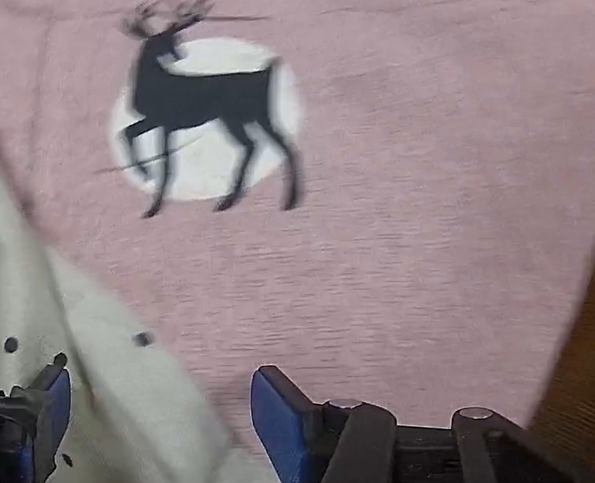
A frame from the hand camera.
Q1. how far the spot at pixel (495,87) from the spot at pixel (551,276)
Use centimeters. Number only.
A1. 6.4

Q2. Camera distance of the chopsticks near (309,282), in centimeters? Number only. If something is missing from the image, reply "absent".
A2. absent

Q3. Estimate the camera's range to the spot at pixel (337,165). Use centimeters. Number only.
A3. 18.9

Q4. What is the depth value of the pink cover near (401,269), in centimeters? Number only. If something is missing from the image, reply "absent".
A4. 17.2

